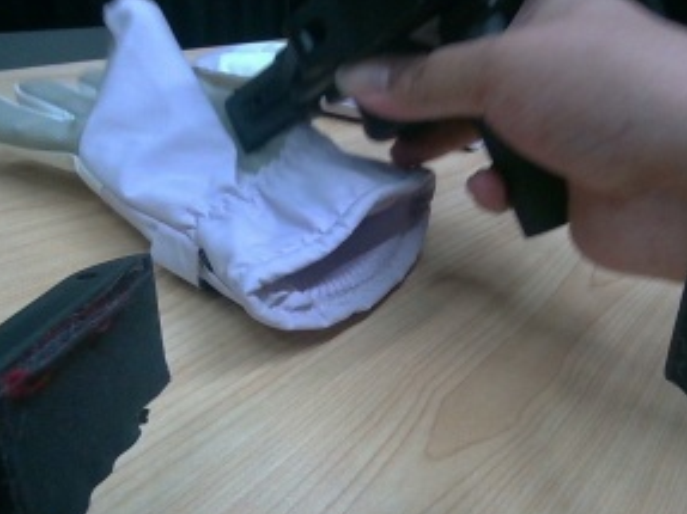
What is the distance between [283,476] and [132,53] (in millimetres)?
194

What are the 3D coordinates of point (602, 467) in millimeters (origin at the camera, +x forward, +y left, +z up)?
(153, -79, -64)

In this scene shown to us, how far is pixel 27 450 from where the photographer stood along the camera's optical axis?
60 mm

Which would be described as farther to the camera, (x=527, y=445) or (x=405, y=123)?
(x=405, y=123)

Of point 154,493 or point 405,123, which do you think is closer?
point 154,493

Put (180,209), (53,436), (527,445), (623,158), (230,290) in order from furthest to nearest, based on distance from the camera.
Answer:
(180,209)
(230,290)
(527,445)
(623,158)
(53,436)

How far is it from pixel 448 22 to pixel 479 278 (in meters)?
0.113

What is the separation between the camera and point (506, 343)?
198 mm

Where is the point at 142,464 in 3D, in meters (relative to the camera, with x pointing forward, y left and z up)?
(0.145, 0.055, -0.057)

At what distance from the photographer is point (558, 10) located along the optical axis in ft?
0.469

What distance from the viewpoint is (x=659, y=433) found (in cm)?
16.5

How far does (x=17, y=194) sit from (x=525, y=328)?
0.253m

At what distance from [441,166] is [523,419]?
0.675 ft

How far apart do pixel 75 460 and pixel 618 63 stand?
0.456 feet

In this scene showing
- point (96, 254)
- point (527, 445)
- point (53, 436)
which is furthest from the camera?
point (96, 254)

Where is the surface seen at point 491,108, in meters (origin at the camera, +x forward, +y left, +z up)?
(0.146, -0.042, 0.042)

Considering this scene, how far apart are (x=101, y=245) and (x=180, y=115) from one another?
0.067 meters

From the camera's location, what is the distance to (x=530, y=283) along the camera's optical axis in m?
0.233

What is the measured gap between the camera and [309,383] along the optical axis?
17.5 cm

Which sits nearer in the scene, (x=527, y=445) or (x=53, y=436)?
(x=53, y=436)

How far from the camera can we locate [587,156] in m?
0.135

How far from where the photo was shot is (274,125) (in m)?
0.215

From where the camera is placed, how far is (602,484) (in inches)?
5.84
